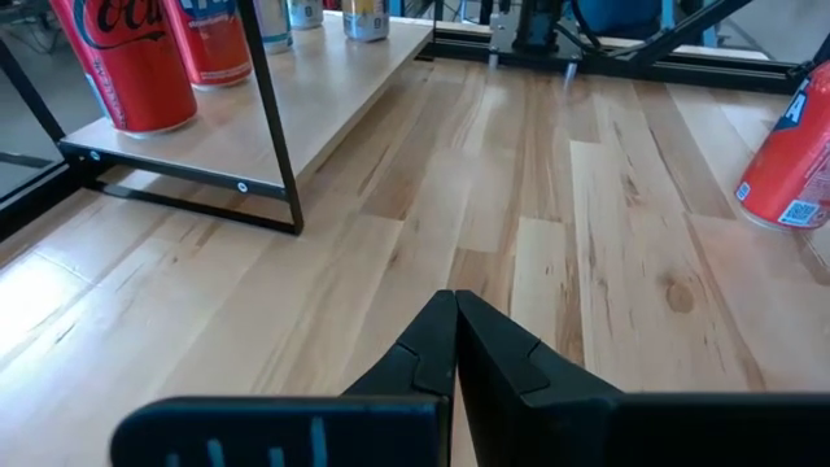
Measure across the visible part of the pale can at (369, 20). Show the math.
Real span ≈ 5.4 cm
Opposite edges: (344, 20), (388, 20)
Apparent span = 388 − 344 = 44 px
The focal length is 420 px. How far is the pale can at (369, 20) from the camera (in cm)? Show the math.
Depth = focal length × real span / apparent span = 420 × 5.4 / 44 = 51.5 cm
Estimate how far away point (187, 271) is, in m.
0.287
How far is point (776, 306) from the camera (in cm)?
27.7
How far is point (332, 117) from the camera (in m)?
0.366
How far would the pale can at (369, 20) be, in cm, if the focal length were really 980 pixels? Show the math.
Depth = focal length × real span / apparent span = 980 × 5.4 / 44 = 120.3 cm
